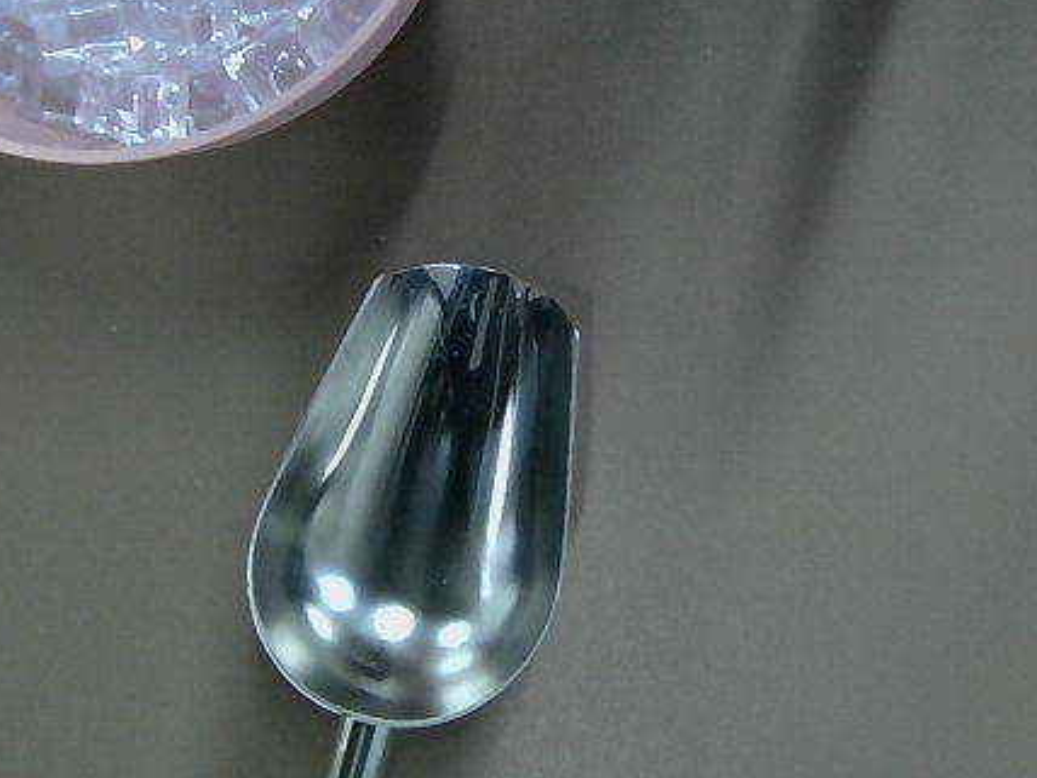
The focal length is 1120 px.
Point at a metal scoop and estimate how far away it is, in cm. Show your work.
Location: (405, 548)
Opposite edges: (248, 582), (545, 624)
Span in pixels = √((545 - 248)² + (624 - 582)²) = 300 px
True span ≈ 9.5 cm
Depth = focal length × true span / span in pixels = 1120 × 9.5 / 300 = 35.5 cm
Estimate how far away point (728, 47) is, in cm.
38.3
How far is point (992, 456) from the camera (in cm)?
38.3
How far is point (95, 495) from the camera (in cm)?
39.5
